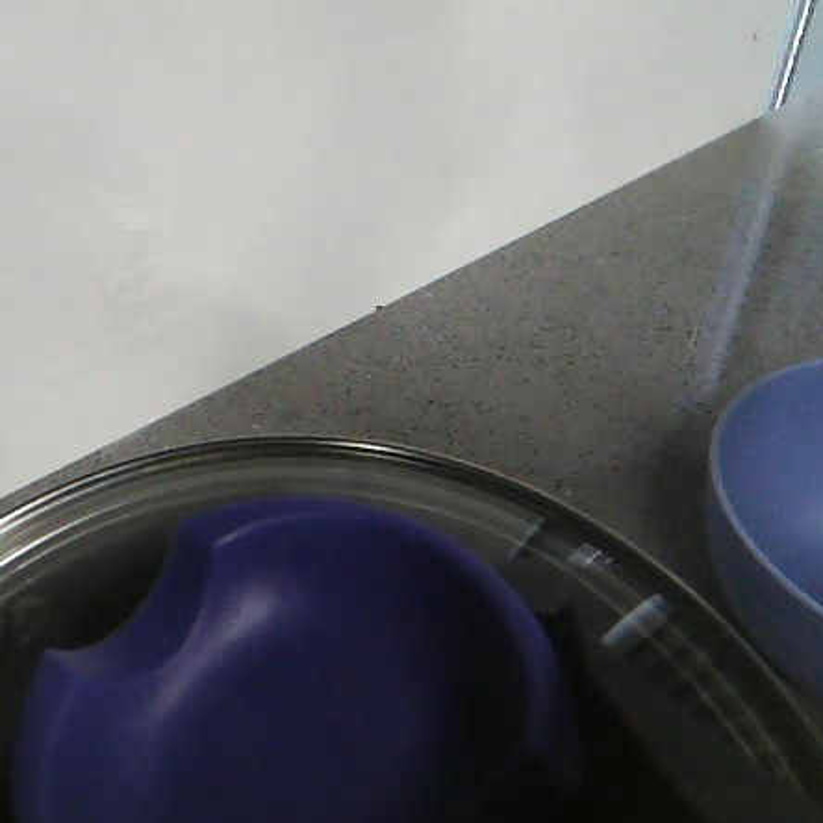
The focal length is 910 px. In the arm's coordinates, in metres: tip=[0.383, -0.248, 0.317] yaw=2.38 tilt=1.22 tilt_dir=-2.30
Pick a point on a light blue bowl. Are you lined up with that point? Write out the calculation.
Light blue bowl: at (801, 443)
Spot straight below the gripper: (294, 667)
Offset right in the picture ≈ 0.179 m
Offset up in the picture ≈ 0.183 m
Picture right, in the arm's axes = (cos(yaw), sin(yaw)) = (cos(2.38), sin(2.38)) = (-0.724, 0.690)
Picture up, in the arm's axes = (-sin(yaw), cos(yaw)) = (-0.690, -0.724)
Move = offset right × picture right + offset up × picture up = 0.179 × (-0.724, 0.690) + 0.183 × (-0.690, -0.724) = (-0.256, -0.009) m
New position = tip + move = (0.383, -0.248) + (-0.256, -0.009) = (0.127, -0.257) m
Distance to move = √((-0.256)² + (-0.009)²) = 0.256 m
Lined up (within 0.02 m)? 0.256 ≥ 0.02, so no
